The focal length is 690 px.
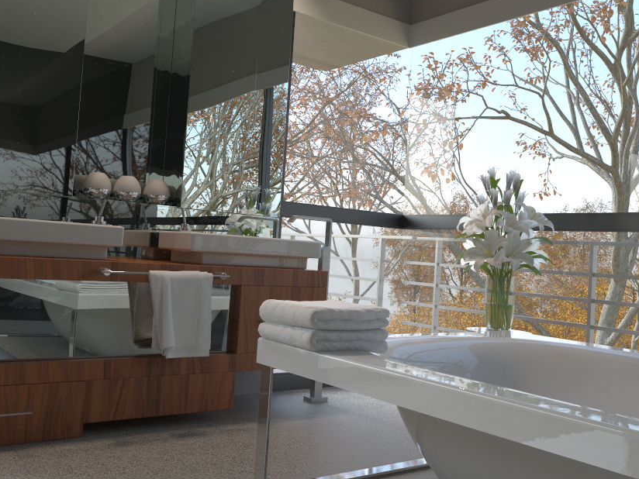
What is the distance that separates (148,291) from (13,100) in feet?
3.38

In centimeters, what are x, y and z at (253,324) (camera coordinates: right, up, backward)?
(-31, -40, -325)

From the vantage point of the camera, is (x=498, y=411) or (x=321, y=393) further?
(x=321, y=393)

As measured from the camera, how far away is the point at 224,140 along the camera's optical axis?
3637mm

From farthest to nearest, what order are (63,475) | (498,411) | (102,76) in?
(102,76), (63,475), (498,411)

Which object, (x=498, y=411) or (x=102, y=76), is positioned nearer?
(x=498, y=411)

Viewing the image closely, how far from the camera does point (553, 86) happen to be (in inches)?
231

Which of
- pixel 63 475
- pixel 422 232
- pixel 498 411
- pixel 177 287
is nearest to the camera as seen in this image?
pixel 498 411

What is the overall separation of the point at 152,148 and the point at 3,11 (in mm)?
982

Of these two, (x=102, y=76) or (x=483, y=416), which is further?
(x=102, y=76)

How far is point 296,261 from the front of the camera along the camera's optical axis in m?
3.52

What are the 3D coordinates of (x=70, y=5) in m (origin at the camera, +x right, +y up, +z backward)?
(-1.15, 1.08, -3.13)

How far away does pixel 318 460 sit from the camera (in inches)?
105

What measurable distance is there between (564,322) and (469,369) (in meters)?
4.95

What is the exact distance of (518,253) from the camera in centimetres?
319

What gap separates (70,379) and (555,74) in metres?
4.79

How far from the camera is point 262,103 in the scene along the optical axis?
3797 millimetres

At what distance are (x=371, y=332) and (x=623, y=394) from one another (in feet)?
3.22

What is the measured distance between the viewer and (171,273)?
2897mm

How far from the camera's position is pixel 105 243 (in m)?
2.86

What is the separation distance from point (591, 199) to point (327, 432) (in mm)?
3215

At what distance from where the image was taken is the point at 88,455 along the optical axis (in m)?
2.55

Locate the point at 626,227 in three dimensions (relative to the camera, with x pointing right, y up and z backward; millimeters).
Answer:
(1464, 58, -3294)
